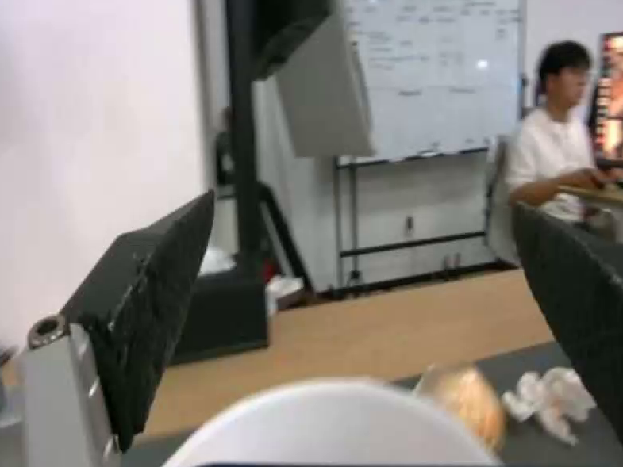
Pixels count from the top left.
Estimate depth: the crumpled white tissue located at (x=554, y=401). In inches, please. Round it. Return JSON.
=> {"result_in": 16}
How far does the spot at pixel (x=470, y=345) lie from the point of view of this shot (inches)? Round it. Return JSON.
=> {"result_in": 23}
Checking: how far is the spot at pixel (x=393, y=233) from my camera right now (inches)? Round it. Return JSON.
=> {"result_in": 125}
